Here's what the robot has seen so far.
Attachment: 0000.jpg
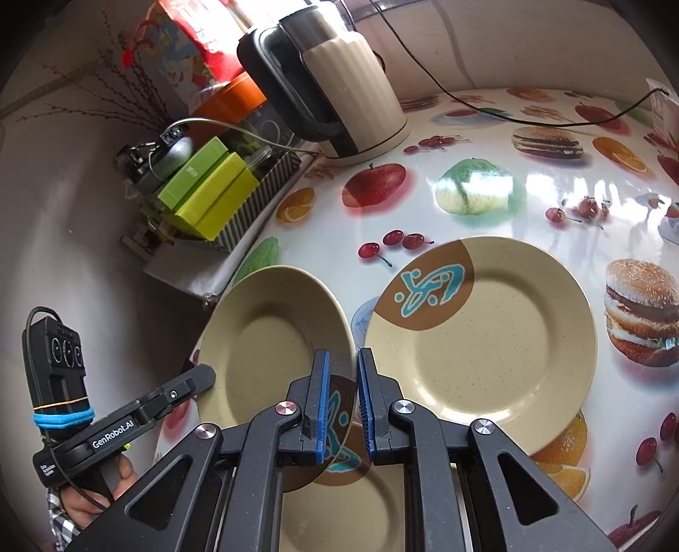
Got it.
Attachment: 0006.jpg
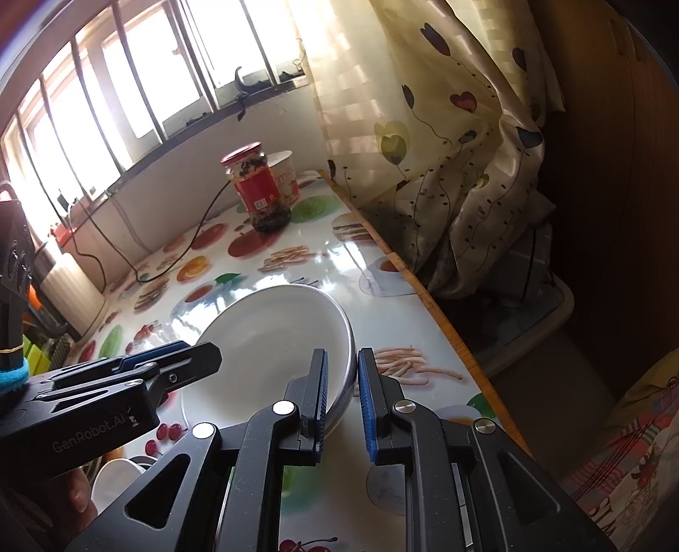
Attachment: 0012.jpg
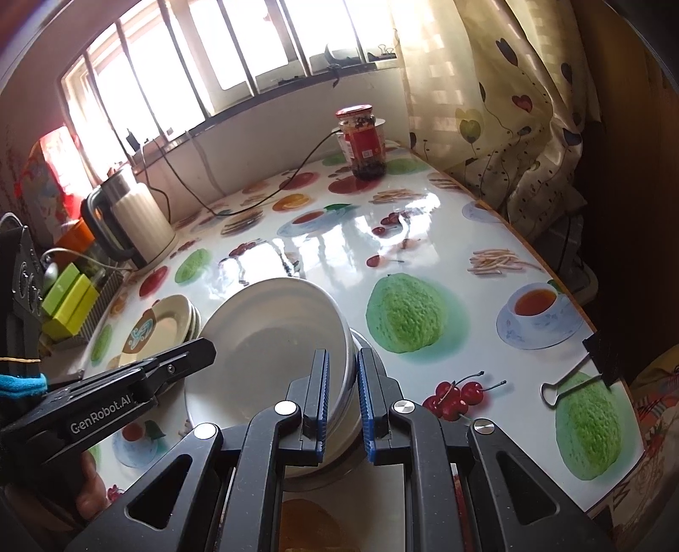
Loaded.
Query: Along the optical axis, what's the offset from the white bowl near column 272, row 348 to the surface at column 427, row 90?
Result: 25.1 centimeters
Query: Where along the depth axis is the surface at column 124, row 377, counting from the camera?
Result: 7.6 centimeters
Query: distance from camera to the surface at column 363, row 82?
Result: 49.5 centimeters
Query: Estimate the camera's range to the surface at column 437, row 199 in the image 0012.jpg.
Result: 34.3 centimeters
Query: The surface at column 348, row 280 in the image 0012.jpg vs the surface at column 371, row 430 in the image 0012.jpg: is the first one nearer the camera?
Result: no
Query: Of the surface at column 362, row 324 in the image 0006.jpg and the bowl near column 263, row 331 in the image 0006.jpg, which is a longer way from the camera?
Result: the surface at column 362, row 324 in the image 0006.jpg
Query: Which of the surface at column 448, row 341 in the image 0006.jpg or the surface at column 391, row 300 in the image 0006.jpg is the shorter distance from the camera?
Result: the surface at column 448, row 341 in the image 0006.jpg
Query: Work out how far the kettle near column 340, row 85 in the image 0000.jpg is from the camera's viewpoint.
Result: 24.5 centimeters
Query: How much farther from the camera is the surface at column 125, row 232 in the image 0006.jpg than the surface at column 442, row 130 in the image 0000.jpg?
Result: 20.9 centimeters
